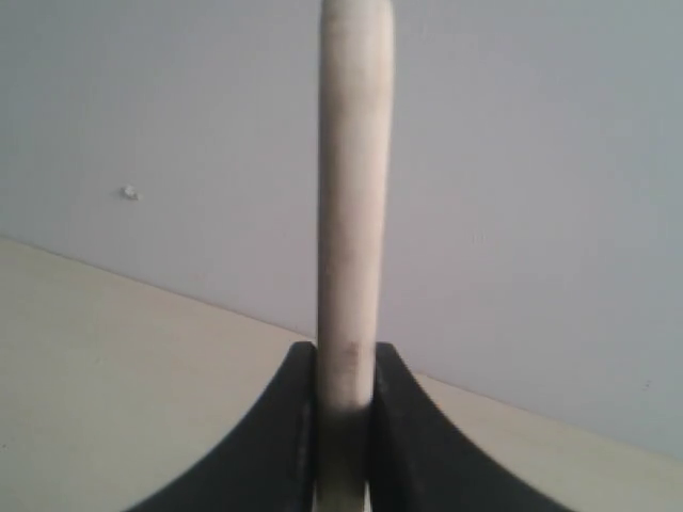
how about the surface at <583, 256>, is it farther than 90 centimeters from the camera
no
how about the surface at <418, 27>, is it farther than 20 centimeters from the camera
yes
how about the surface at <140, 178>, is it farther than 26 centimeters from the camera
yes
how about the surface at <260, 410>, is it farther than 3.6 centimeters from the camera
yes
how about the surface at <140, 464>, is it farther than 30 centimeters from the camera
yes
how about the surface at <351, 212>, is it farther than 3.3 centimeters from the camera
yes
